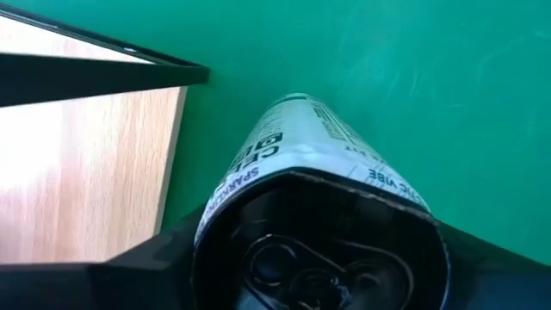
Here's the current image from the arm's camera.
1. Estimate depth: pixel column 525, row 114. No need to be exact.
I'd say 0.19 m.
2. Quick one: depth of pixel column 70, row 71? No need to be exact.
I'd say 0.08 m.
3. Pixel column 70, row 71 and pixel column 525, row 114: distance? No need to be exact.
0.26 m or so.
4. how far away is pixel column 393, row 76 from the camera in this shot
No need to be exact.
The camera is 0.19 m from pixel column 393, row 76.
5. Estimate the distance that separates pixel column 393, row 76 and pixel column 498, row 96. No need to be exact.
Somewhere around 0.07 m.
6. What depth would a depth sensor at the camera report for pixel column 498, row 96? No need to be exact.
Roughly 0.19 m.
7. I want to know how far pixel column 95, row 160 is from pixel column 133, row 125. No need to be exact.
They're about 0.04 m apart.
